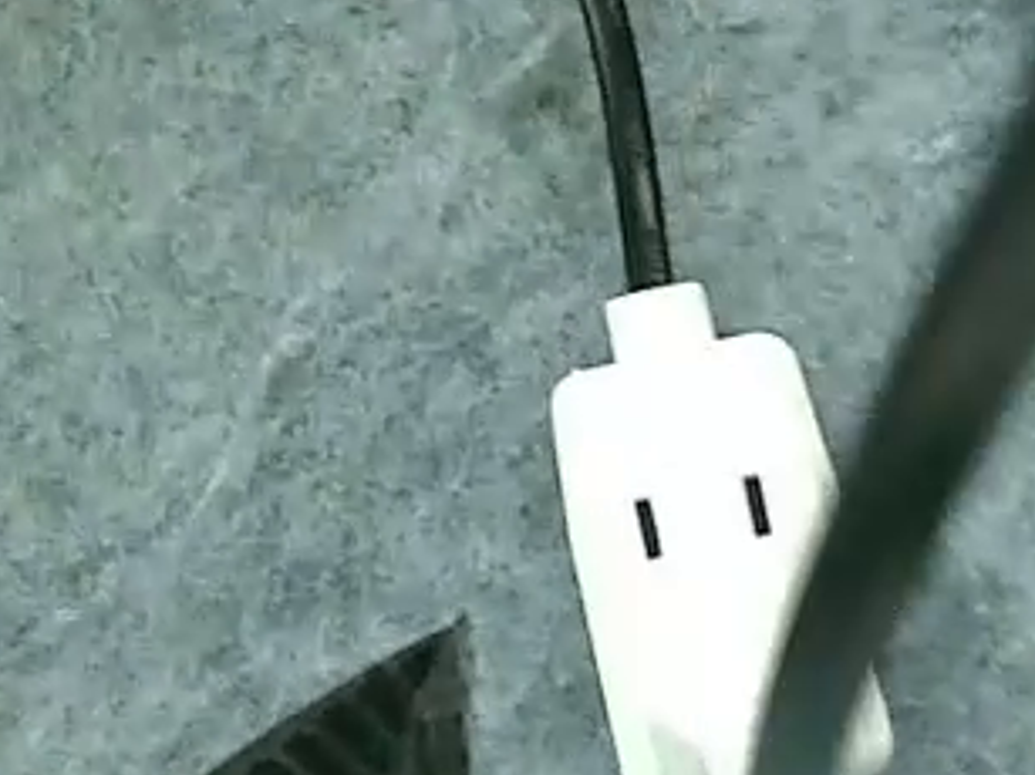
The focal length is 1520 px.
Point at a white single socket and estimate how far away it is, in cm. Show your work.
Location: (706, 550)
Edge pixels: (577, 579), (817, 543)
Size in the image = sqrt((817 - 577)**2 + (579 - 543)**2) = 243 px
Real size ~ 2.6 cm
Distance = focal length * real size / size in the image = 1520 * 2.6 / 243 = 16.3 cm
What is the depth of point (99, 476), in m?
0.194
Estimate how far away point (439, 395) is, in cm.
18.8
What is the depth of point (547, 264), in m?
0.188
